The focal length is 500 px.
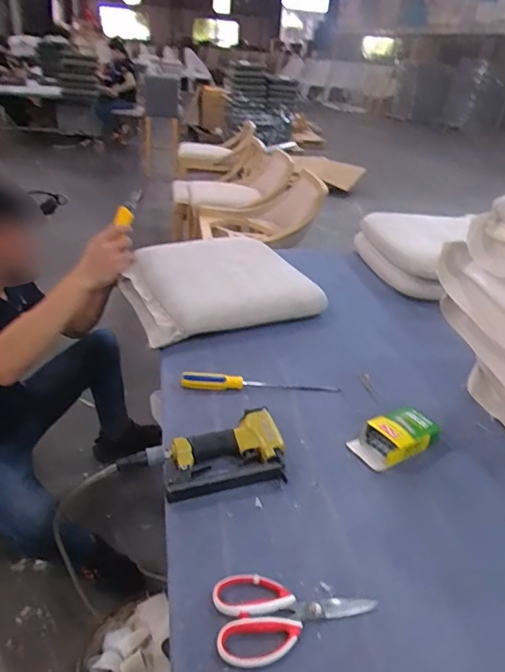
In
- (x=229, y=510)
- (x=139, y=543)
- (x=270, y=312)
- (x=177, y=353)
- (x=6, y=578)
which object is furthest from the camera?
(x=139, y=543)

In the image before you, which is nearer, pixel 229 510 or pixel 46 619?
pixel 229 510

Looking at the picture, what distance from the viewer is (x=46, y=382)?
66.28 inches

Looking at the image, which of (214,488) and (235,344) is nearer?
(214,488)

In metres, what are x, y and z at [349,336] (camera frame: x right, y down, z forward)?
(0.232, 0.001, 1.187)

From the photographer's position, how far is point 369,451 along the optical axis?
85.2cm

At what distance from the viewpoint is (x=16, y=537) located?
3.994ft

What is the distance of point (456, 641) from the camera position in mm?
602

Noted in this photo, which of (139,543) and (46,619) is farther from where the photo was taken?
(139,543)

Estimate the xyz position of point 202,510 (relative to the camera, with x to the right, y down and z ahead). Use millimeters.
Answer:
(-72, 252, 715)

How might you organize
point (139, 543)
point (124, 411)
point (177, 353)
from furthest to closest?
1. point (124, 411)
2. point (139, 543)
3. point (177, 353)

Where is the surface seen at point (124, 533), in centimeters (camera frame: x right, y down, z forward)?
(-43.7, 67.4, 170.1)

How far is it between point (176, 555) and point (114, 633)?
0.51 m

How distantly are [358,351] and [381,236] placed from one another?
0.62 m

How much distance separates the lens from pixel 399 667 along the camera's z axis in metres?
0.58

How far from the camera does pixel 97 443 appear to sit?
1935mm

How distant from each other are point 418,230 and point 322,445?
927 millimetres

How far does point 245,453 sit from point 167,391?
14.45 inches

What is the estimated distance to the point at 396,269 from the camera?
4.915 feet

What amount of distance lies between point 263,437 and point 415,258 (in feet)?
2.94

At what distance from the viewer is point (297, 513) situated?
0.74 meters

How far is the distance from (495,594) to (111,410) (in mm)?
1490

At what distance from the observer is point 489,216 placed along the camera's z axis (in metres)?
0.92
